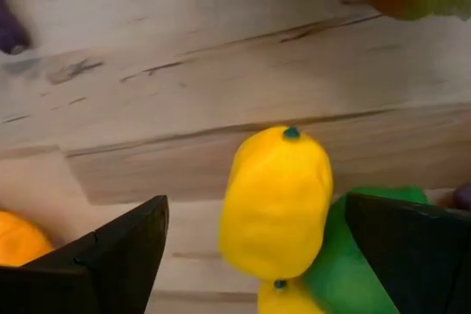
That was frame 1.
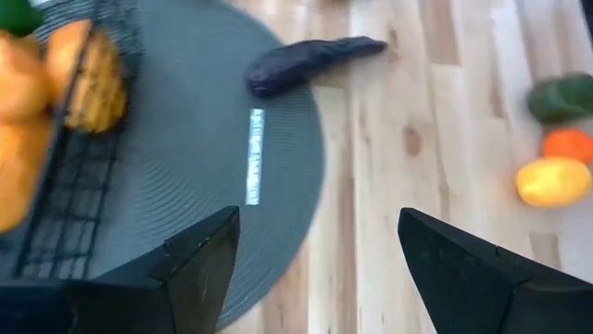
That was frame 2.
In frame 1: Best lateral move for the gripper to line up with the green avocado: right.
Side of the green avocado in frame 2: right.
